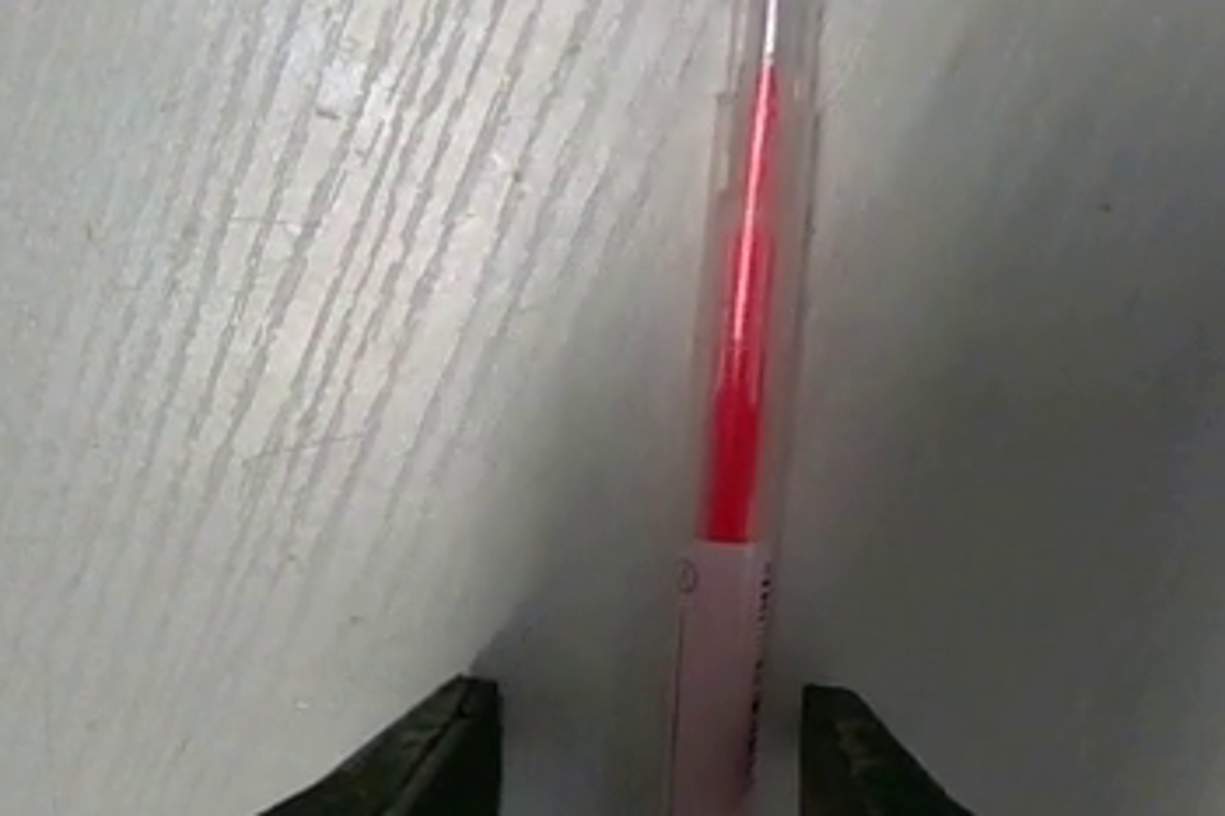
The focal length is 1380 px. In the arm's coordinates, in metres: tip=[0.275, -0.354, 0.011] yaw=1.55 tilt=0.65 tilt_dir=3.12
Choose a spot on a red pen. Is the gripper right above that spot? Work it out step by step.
Red pen: pixel (764, 169)
Going straight down, the gripper lands at: (645, 713)
Offset right in the image ≈ 0.012 m
Offset up in the image ≈ 0.057 m
Image right, in the arm's axes = (cos(yaw), sin(yaw)) = (cos(1.55), sin(1.55)) = (0.021, 1.000)
Image up, in the arm's axes = (-sin(yaw), cos(yaw)) = (-1.000, 0.021)
Move = offset right × image right + offset up × image up = 0.012 × (0.021, 1.000) + 0.057 × (-1.000, 0.021) = (-0.057, 0.013) m
New position = tip + move = (0.275, -0.354) + (-0.057, 0.013) = (0.218, -0.341) m
Length of the move = √((-0.057)² + 0.013²) = 0.058 m
Lined up (within 0.02 m)? 0.058 ≥ 0.02, so no
